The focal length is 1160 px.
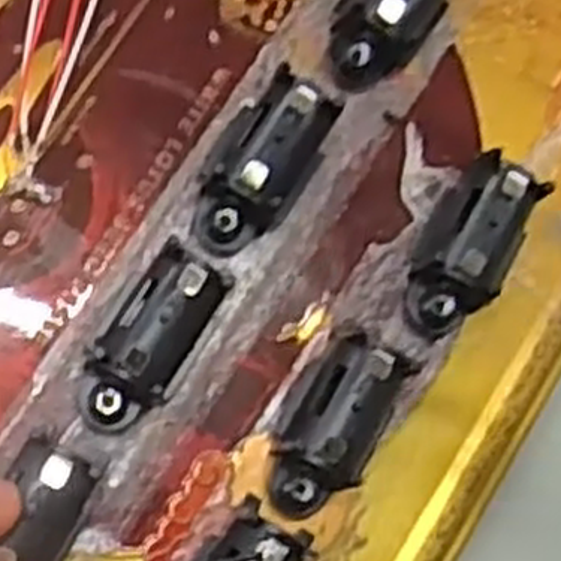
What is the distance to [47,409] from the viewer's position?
0.677 feet

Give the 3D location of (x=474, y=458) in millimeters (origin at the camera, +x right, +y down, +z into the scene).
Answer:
(37, 34, 224)

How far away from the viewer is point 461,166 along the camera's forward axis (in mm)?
234

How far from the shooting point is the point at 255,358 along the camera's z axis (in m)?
0.216

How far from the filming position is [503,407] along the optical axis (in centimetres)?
22.7

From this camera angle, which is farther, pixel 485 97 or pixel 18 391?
pixel 485 97

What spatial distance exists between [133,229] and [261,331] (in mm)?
31

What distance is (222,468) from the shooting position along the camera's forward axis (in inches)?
8.32

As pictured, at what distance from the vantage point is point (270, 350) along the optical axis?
218 mm

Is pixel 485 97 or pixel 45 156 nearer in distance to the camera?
pixel 45 156

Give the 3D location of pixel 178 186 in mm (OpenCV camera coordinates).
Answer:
(-19, -18, 220)

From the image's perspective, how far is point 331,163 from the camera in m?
0.229

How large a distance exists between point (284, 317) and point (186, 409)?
2.6 centimetres

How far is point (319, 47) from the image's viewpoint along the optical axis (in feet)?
0.761

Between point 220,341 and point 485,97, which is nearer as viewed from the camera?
point 220,341

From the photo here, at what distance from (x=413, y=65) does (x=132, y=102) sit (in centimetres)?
5.8

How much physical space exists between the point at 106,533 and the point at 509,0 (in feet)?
0.444

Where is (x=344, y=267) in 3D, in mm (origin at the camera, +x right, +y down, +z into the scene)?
(12, -3, 226)

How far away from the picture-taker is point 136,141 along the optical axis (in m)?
0.221

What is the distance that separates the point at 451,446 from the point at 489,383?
1.5cm

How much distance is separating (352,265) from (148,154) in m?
0.045
